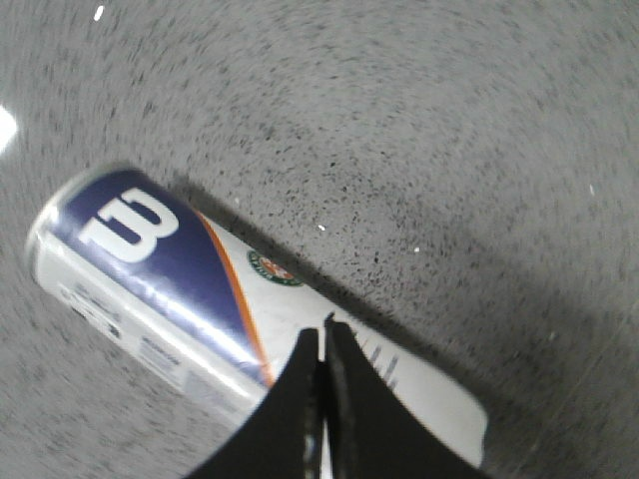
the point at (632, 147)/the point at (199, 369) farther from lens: The point at (632, 147)
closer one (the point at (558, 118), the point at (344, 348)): The point at (344, 348)
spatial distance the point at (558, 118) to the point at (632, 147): 41 mm
